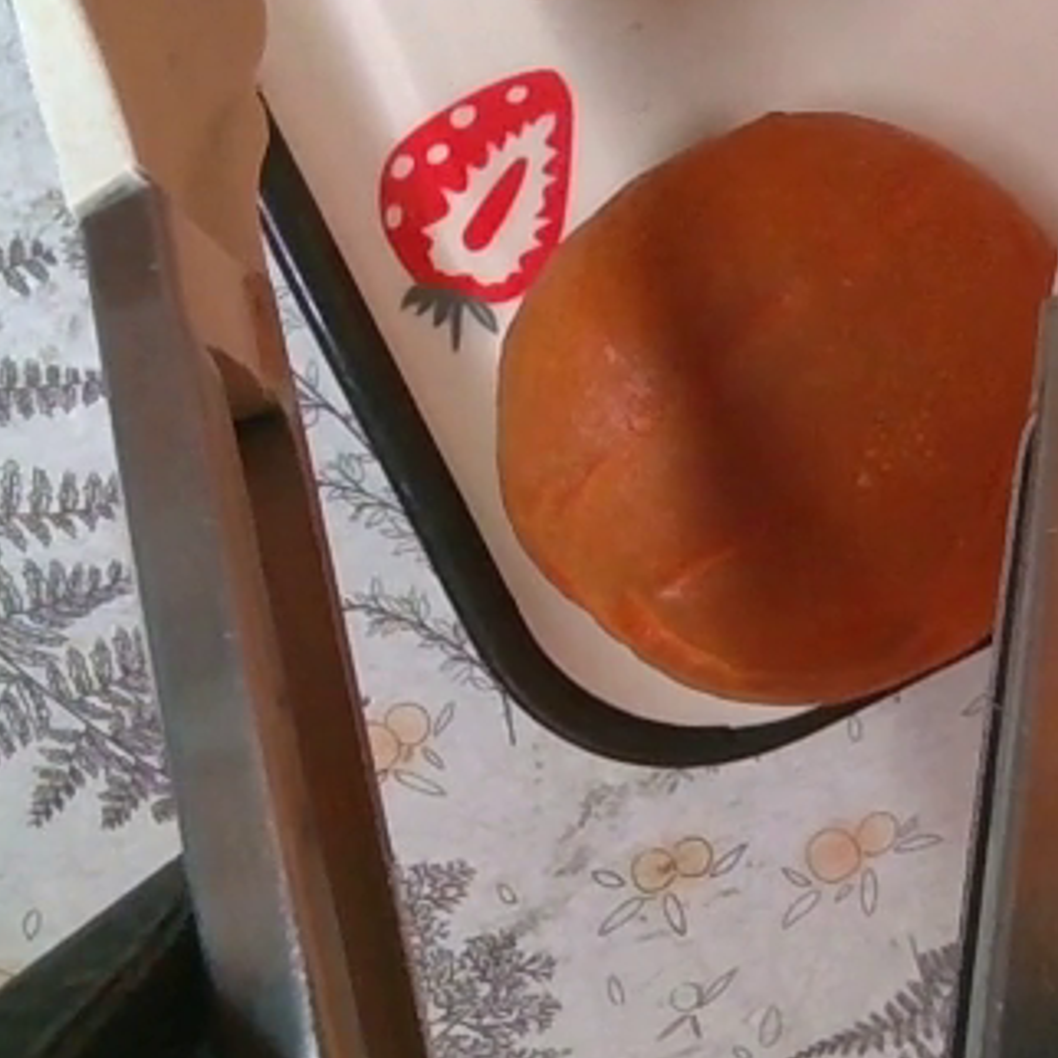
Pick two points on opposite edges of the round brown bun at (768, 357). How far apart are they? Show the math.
True span ≈ 8.6 cm
Opposite edges: (711, 690), (811, 114)
Span in the image = √((811 - 711)² + (690 - 114)²) = 585 px
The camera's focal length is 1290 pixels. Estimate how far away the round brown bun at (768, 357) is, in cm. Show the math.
Depth = focal length · true span / span in the image = 1290 · 8.6 / 585 = 19.0 cm
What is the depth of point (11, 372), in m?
0.20
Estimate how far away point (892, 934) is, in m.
0.27
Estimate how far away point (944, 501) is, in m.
0.18
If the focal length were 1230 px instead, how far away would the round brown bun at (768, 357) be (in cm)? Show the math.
Depth = focal length · true span / span in the image = 1230 · 8.6 / 585 = 18.1 cm
